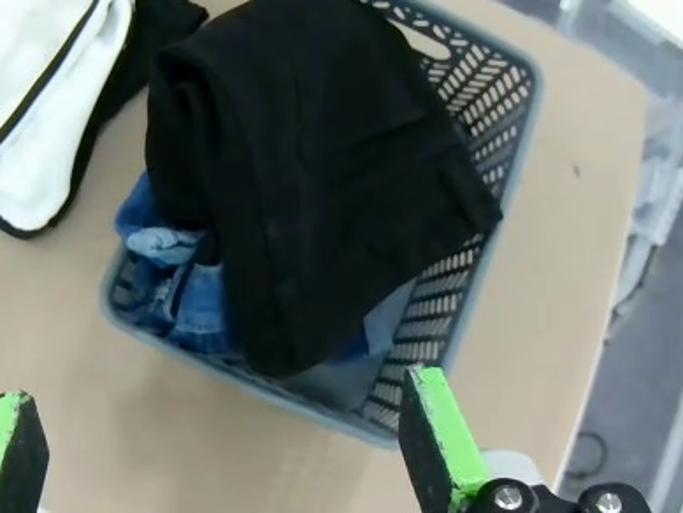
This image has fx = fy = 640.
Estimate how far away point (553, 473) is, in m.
0.503
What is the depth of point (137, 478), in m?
0.482
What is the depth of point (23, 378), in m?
0.491
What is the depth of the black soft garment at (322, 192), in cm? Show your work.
True size: about 19.8 cm
Opposite edges: (220, 18), (384, 297)
Size in the image = sqrt((384 - 220)^2 + (297 - 18)^2) = 324 px
Distance from the camera = focal length * true size / size in the image = 640 * 19.8 / 324 = 39.1 cm
